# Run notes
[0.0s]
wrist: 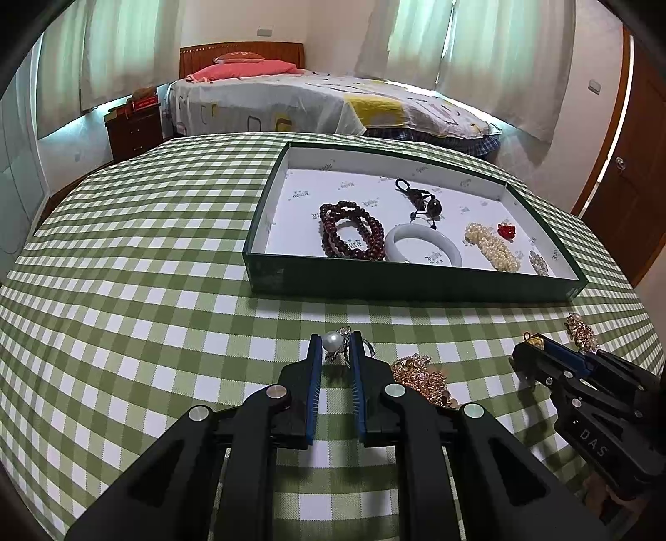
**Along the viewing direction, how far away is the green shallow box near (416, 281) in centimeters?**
15.8 centimetres

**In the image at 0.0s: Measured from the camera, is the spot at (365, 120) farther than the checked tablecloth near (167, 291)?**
Yes

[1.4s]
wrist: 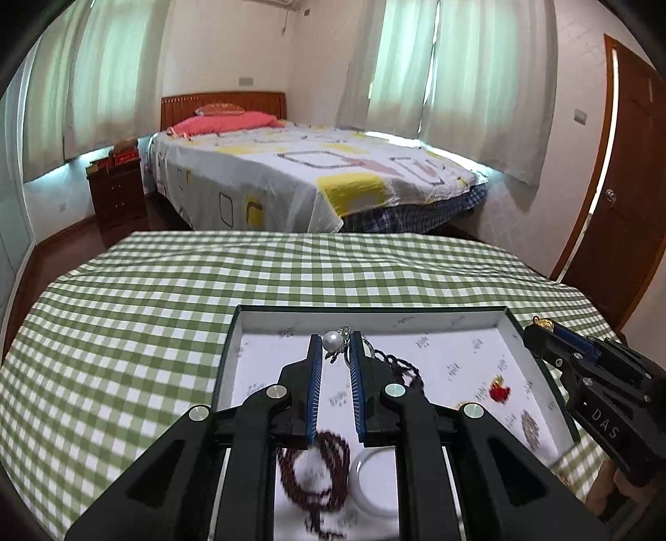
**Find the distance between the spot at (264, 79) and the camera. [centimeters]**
201.3 centimetres

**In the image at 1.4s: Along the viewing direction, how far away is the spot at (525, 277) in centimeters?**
47.5 centimetres

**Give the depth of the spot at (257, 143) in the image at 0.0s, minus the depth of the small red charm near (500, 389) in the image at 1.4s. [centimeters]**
15.3 centimetres

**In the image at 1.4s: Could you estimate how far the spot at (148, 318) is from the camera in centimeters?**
24.5 centimetres

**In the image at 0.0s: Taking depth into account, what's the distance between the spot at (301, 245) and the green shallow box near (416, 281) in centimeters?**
9.3 centimetres

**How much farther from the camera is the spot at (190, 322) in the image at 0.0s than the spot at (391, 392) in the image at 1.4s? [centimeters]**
6.8 centimetres

